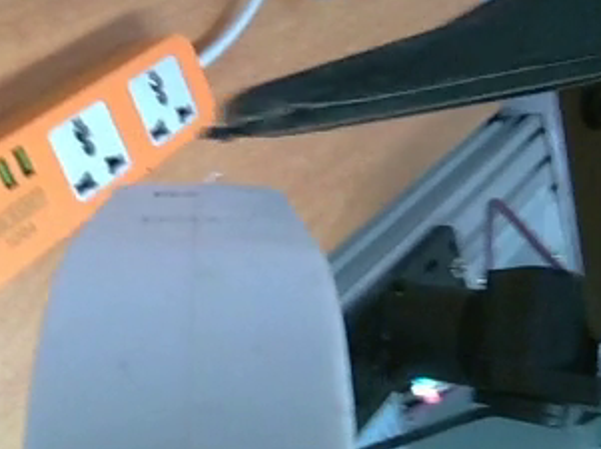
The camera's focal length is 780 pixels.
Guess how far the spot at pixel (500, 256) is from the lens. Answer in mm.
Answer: About 691mm.
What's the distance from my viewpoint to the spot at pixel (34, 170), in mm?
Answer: About 303mm.
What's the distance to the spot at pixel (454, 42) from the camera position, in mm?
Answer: About 98mm.
